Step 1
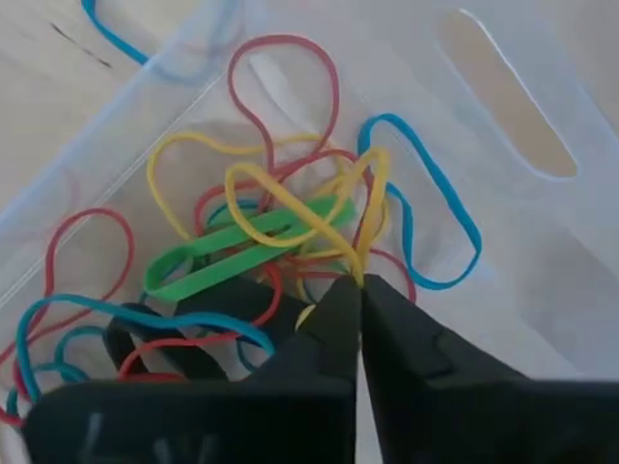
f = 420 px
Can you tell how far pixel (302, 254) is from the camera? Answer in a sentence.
The distance between the lens and pixel (302, 254) is 14.9 cm.

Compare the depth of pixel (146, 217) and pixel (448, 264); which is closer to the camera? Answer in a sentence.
Of the two, pixel (146, 217) and pixel (448, 264), the one nearest the camera is pixel (146, 217).

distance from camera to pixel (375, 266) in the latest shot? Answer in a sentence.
The depth of pixel (375, 266) in the latest shot is 17.1 cm.

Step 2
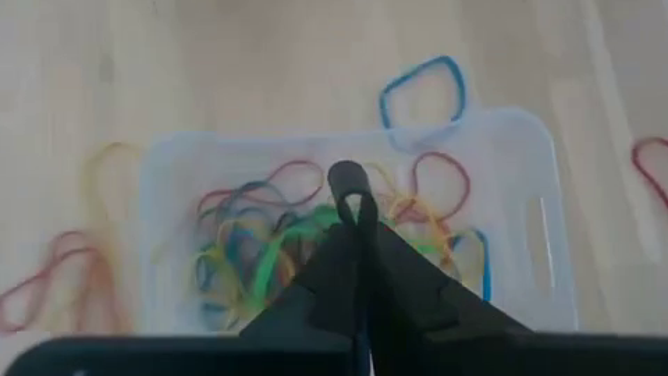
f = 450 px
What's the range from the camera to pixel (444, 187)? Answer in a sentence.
The camera is separated from pixel (444, 187) by 29.5 cm.

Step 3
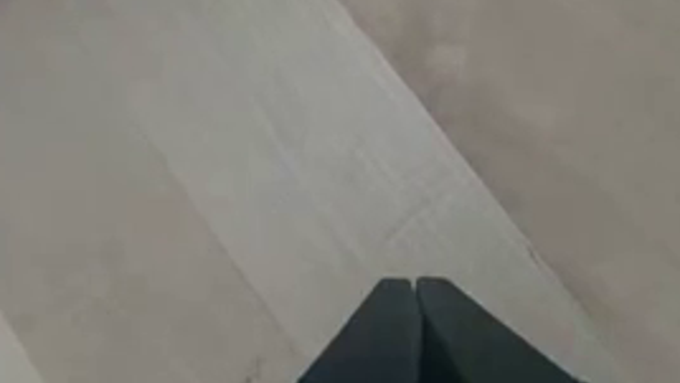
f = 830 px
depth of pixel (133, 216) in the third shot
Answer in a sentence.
From where the picture was taken, pixel (133, 216) in the third shot is about 16.2 cm away.

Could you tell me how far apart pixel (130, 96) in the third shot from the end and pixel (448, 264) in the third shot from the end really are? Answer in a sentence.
The estimated distance from pixel (448, 264) in the third shot from the end to pixel (130, 96) in the third shot from the end is 14.1 cm.

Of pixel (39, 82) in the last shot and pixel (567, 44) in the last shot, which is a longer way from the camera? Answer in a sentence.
Of pixel (39, 82) in the last shot and pixel (567, 44) in the last shot, the one sitting further away is pixel (39, 82) in the last shot.

